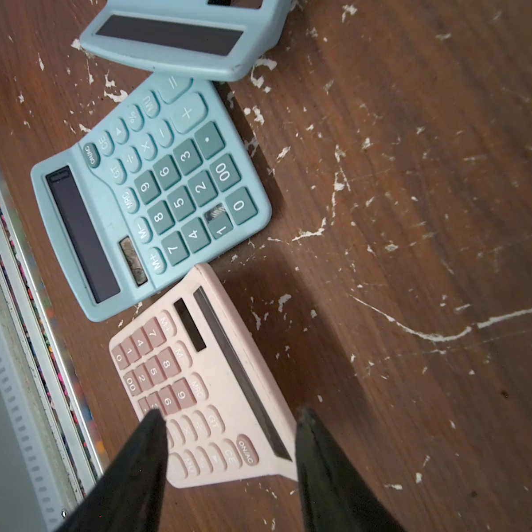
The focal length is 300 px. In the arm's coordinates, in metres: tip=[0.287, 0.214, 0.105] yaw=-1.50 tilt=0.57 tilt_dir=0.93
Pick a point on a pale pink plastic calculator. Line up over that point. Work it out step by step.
Pale pink plastic calculator: at (191, 366)
Spot straight below the gripper: (300, 331)
Offset right in the image: about -0.064 m
Offset up in the image: about -0.025 m
Image right, in the arm's axes = (cos(yaw), sin(yaw)) = (cos(-1.50), sin(-1.50)) = (0.071, -0.997)
Image up, in the arm's axes = (-sin(yaw), cos(yaw)) = (0.997, 0.071)
Move = offset right * image right + offset up * image up = -0.064 * (0.071, -0.997) + (-0.025) * (0.997, 0.071) = (-0.029, 0.062) m
Target = tip + move = (0.287, 0.214) + (-0.029, 0.062) = (0.258, 0.276) m
Distance to move = sqrt((-0.029)^2 + 0.062^2) = 0.068 m
Lined up already (within 0.02 m)? 0.068 >= 0.02, so no
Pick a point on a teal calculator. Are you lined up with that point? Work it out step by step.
Teal calculator: at (153, 196)
Spot straight below the gripper: (300, 331)
Offset right in the image: about -0.094 m
Offset up in the image: about 0.077 m
Image right, in the arm's axes = (cos(yaw), sin(yaw)) = (cos(-1.50), sin(-1.50)) = (0.071, -0.997)
Image up, in the arm's axes = (-sin(yaw), cos(yaw)) = (0.997, 0.071)
Move = offset right * image right + offset up * image up = -0.094 * (0.071, -0.997) + 0.077 * (0.997, 0.071) = (0.070, 0.099) m
Target = tip + move = (0.287, 0.214) + (0.070, 0.099) = (0.357, 0.313) m
Distance to move = sqrt(0.070^2 + 0.099^2) = 0.121 m
Lined up (within 0.02 m)? 0.121 >= 0.02, so no
